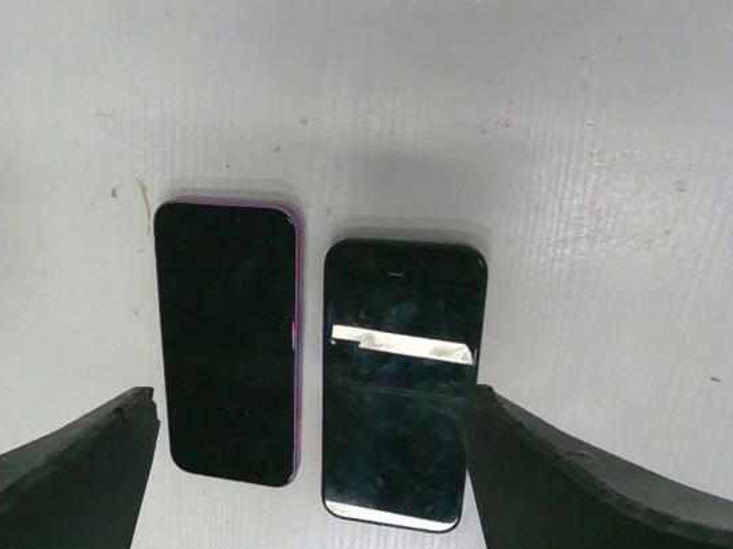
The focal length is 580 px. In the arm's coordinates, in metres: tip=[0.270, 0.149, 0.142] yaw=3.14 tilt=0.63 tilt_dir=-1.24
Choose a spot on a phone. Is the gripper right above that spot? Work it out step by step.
Phone: at (404, 287)
Spot straight below the gripper: (375, 292)
Gap right in the picture: about 0.013 m
Gap up in the picture: about 0.003 m
Picture right, in the arm's axes = (cos(yaw), sin(yaw)) = (cos(3.14), sin(3.14)) = (-1.000, 0.002)
Picture up, in the arm's axes = (-sin(yaw), cos(yaw)) = (-0.002, -1.000)
Move = gap right * picture right + gap up * picture up = 0.013 * (-1.000, 0.002) + 0.003 * (-0.002, -1.000) = (-0.013, -0.003) m
Target = tip + move = (0.270, 0.149) + (-0.013, -0.003) = (0.257, 0.146) m
Length of the move = sqrt((-0.013)^2 + (-0.003)^2) = 0.013 m
Lined up (within 0.02 m)? 0.013 < 0.02, so yes
